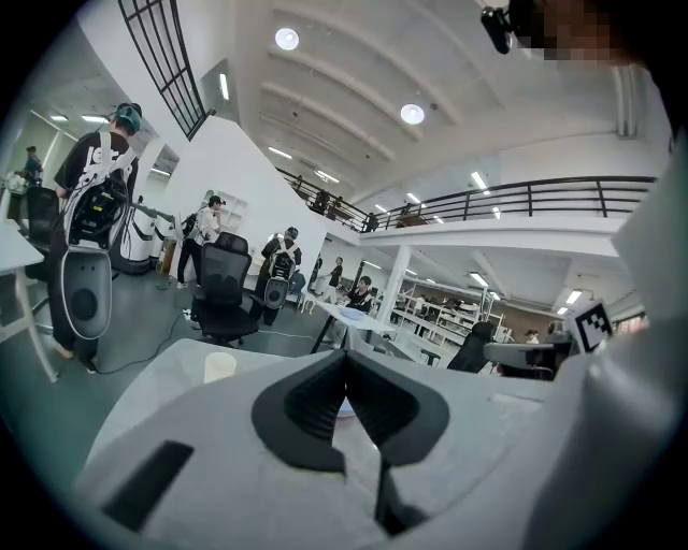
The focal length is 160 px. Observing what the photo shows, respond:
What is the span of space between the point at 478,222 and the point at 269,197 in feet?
13.593

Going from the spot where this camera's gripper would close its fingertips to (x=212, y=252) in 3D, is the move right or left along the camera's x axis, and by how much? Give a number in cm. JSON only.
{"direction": "left", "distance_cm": 120.9}

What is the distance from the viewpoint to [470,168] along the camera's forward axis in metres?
3.889

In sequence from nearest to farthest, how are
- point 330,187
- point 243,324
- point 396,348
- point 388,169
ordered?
point 243,324, point 396,348, point 388,169, point 330,187

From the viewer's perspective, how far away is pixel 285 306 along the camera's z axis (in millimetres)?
3451

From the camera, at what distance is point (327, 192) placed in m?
5.674

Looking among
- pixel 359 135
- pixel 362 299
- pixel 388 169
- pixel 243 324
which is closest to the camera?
pixel 243 324

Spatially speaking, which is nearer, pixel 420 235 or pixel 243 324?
pixel 243 324

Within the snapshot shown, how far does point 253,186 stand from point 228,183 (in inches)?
20.96

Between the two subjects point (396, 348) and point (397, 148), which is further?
point (397, 148)

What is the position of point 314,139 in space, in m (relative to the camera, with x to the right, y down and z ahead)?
(-1.147, -5.233, 5.385)

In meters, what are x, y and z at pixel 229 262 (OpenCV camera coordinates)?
(-1.118, -0.075, 1.409)

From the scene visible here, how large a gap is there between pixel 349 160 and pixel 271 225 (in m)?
5.028

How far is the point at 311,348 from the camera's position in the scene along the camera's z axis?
216.5cm

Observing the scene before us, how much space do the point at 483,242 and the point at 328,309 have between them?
2.740 metres

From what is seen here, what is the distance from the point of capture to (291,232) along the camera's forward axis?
2.371 m

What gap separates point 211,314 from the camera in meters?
1.139

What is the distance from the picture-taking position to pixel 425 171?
432.1 cm

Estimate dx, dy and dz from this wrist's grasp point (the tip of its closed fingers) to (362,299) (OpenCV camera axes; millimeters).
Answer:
(311, 421, 2509)

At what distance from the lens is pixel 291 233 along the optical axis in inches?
93.32

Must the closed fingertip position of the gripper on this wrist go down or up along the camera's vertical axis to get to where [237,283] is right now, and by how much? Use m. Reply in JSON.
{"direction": "down", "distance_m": 0.078}

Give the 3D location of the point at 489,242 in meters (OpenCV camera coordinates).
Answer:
(2.413, -0.463, 2.128)

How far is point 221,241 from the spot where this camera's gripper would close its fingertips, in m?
1.703

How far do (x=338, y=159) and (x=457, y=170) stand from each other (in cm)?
488.9

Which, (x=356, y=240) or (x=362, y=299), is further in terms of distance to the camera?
(x=356, y=240)

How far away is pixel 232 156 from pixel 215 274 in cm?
309.5

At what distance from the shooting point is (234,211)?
2.876m
